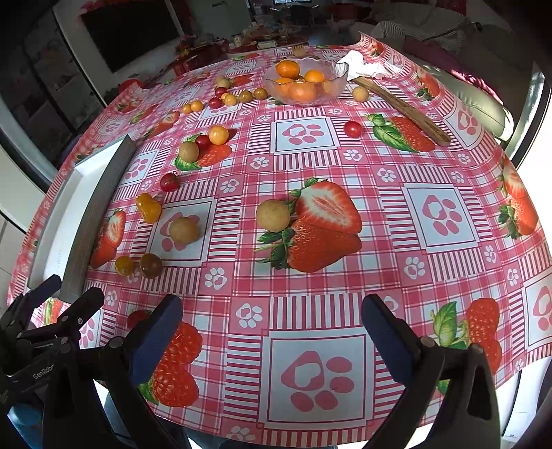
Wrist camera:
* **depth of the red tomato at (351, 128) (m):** 0.194
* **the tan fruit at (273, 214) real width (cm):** 2.6
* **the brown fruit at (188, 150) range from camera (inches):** 8.7
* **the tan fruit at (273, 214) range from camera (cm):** 15.8
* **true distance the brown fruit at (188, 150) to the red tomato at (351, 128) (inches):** 7.3
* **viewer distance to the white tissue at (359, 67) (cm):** 25.9
